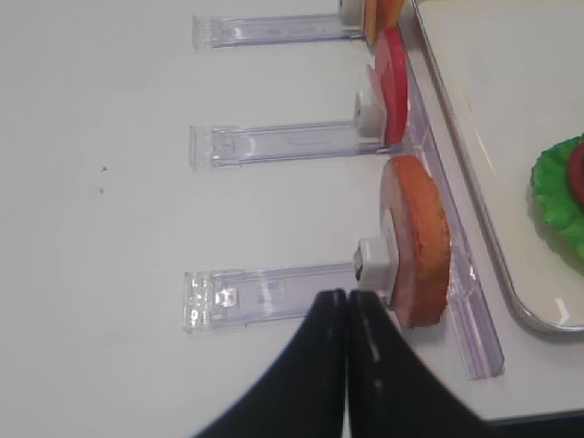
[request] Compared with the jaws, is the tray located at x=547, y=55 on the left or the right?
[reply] right
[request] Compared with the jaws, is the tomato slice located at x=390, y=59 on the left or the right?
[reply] right
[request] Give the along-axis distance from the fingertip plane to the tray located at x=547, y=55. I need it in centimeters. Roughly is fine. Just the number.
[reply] 39
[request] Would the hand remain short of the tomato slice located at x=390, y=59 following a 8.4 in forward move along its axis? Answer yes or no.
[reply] yes
